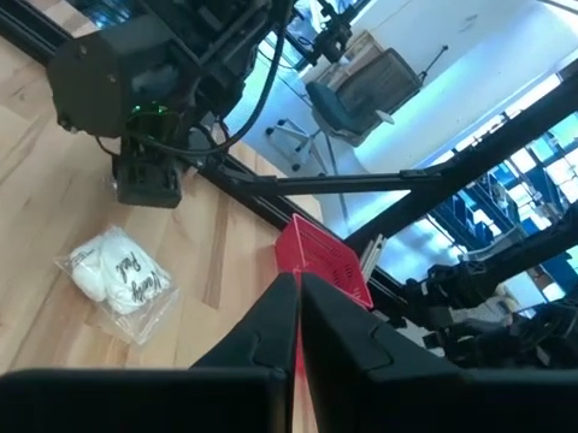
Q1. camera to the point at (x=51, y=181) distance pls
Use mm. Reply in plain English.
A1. Looking through the camera, the point at (x=51, y=181) is about 367 millimetres away.

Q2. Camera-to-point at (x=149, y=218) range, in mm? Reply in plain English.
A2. The camera sees the point at (x=149, y=218) at a depth of 439 millimetres.

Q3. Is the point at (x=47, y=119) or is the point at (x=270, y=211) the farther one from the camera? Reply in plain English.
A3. Checking the point at (x=47, y=119) against the point at (x=270, y=211), the farther from the camera turns out to be the point at (x=270, y=211).

